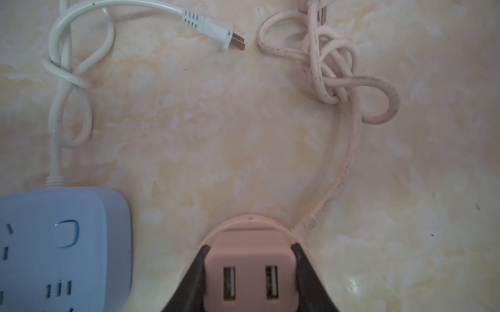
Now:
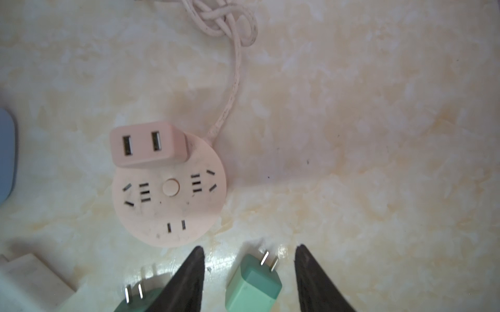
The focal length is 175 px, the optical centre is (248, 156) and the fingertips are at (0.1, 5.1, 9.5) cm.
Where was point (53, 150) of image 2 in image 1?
[170, 233]
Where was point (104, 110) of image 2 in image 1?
[222, 177]
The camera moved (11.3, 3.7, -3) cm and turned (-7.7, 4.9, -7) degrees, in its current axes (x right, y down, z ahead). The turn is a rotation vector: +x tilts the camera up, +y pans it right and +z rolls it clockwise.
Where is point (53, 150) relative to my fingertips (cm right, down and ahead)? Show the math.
Same point in image 1: (170, 233)
Lens distortion: small
Without the rotation = (170, 233) rotated by (7.7, -4.9, 7) degrees = (148, 198)
Disparity in x = 148 - 53 = 95 px
Pixels from centre = 148 - 248 = -100 px
Depth = (focal length · move right - pixels from centre · move ahead) / disparity = (175 · 11.3 - (-100) · (-3)) / 95 = (1977.5 - 300) / 95 = 1677.5 / 95 = 17.7 cm
Right of the camera = (x - centre x) · depth / focal length = (53 - 248) · 17.7 / 175 = -19.7 cm
Down from the camera = (y - centre y) · depth / focal length = (150 - 156) · 17.7 / 175 = -0.6 cm
From the fingertips = (right, down, depth) - fingertips = (-19.7, -0.6, 17.7) - (0.1, 5.1, 9.5) = (-19.8, -5.7, 8.2) cm
Between the fingers? no
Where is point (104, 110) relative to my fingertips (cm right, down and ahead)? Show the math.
Same point in image 1: (222, 177)
Lens distortion: small
Without the rotation = (222, 177) rotated by (7.7, -4.9, 7) degrees = (206, 149)
Disparity in x = 206 - 104 = 102 px
Pixels from centre = 206 - 248 = -42 px
Depth = (focal length · move right - pixels from centre · move ahead) / disparity = (175 · 11.3 - (-42) · (-3)) / 102 = (1977.5 - 126) / 102 = 1851.5 / 102 = 18.2 cm
Right of the camera ≈ -15.0 cm
Down from the camera ≈ -4.5 cm
From the fingertips = (right, down, depth) - fingertips = (-15.0, -4.5, 18.2) - (0.1, 5.1, 9.5) = (-15.1, -9.6, 8.7) cm
Between the fingers? no
